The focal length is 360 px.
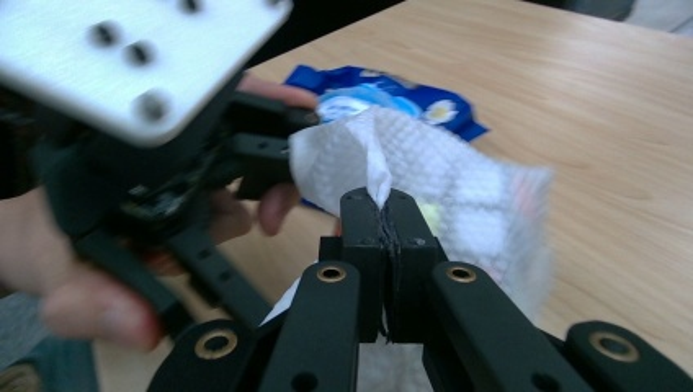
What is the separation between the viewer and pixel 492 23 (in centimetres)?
45.3

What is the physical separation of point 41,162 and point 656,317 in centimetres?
27.3

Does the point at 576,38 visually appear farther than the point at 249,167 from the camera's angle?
Yes

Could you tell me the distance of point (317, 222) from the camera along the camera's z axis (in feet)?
0.879

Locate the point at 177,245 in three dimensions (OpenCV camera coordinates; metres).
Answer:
(-0.045, 0.013, 0.095)

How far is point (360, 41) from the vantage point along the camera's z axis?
0.471 m

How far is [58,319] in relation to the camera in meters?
0.086

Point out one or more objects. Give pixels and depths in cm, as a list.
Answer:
- white wet wipe (456,191): 12.9 cm

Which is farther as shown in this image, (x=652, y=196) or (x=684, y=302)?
(x=652, y=196)

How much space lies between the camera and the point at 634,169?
260mm

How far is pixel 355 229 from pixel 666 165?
0.284 m

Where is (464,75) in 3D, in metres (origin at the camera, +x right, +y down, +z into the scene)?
(0.127, -0.128, 0.377)

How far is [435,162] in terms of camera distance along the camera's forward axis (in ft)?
0.427

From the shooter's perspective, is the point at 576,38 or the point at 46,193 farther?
the point at 576,38

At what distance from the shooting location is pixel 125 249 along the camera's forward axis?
8.9 cm

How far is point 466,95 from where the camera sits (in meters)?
0.352

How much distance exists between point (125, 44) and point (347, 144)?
83 mm

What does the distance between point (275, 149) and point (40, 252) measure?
0.253 feet
